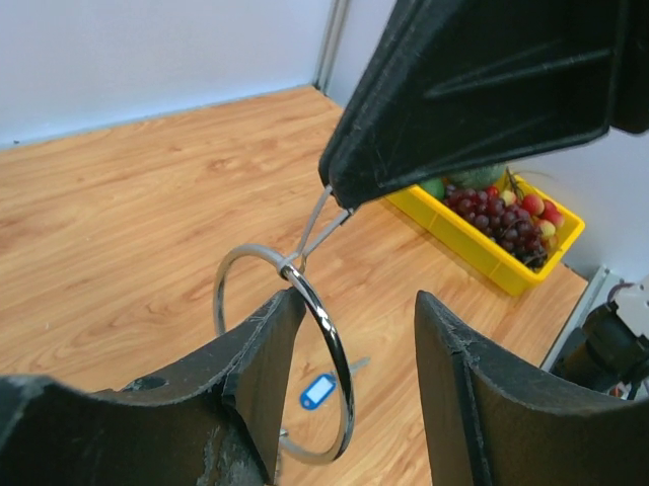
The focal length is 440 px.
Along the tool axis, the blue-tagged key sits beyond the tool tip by 4.1 in.
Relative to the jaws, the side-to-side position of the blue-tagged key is 1.4 in to the left.
